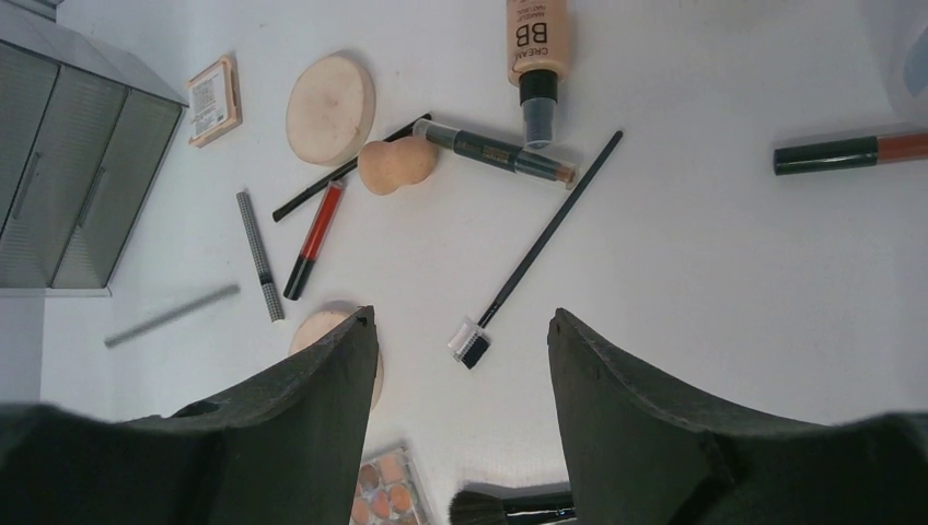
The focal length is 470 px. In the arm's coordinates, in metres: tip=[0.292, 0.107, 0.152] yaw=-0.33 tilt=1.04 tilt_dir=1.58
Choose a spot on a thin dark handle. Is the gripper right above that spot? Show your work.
Thin dark handle: at (575, 196)
Spot straight below the gripper: (589, 303)
Offset right in the image: about -0.007 m
Offset up in the image: about 0.064 m
Image right, in the arm's axes = (cos(yaw), sin(yaw)) = (cos(-0.33), sin(-0.33)) = (0.946, -0.324)
Image up, in the arm's axes = (-sin(yaw), cos(yaw)) = (0.324, 0.946)
Move = offset right * image right + offset up * image up = -0.007 * (0.946, -0.324) + 0.064 * (0.324, 0.946) = (0.014, 0.063) m
New position = tip + move = (0.292, 0.107) + (0.014, 0.063) = (0.306, 0.170) m
Length of the move = sqrt(0.014^2 + 0.063^2) = 0.065 m
Lined up (within 0.02 m)? 0.065 >= 0.02, so no
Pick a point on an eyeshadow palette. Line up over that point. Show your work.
Eyeshadow palette: at (387, 498)
Spot straight below the gripper: (589, 303)
Offset right in the image: about -0.143 m
Offset up in the image: about -0.140 m
Image right, in the arm's axes = (cos(yaw), sin(yaw)) = (cos(-0.33), sin(-0.33)) = (0.946, -0.324)
Image up, in the arm's axes = (-sin(yaw), cos(yaw)) = (0.324, 0.946)
Move = offset right * image right + offset up * image up = -0.143 * (0.946, -0.324) + (-0.140) * (0.324, 0.946) = (-0.181, -0.086) m
New position = tip + move = (0.292, 0.107) + (-0.181, -0.086) = (0.111, 0.021) m
Length of the move = sqrt((-0.181)^2 + (-0.086)^2) = 0.200 m
Already lined up (within 0.02 m)? 0.200 >= 0.02, so no
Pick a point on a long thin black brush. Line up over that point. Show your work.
Long thin black brush: at (468, 343)
Spot straight below the gripper: (589, 303)
Offset right in the image: about -0.079 m
Offset up in the image: about -0.027 m
Image right, in the arm's axes = (cos(yaw), sin(yaw)) = (cos(-0.33), sin(-0.33)) = (0.946, -0.324)
Image up, in the arm's axes = (-sin(yaw), cos(yaw)) = (0.324, 0.946)
Move = offset right * image right + offset up * image up = -0.079 * (0.946, -0.324) + (-0.027) * (0.324, 0.946) = (-0.083, 0.000) m
New position = tip + move = (0.292, 0.107) + (-0.083, 0.000) = (0.209, 0.107) m
Length of the move = sqrt((-0.083)^2 + 0.000^2) = 0.083 m
Already lined up (within 0.02 m)? 0.083 >= 0.02, so no
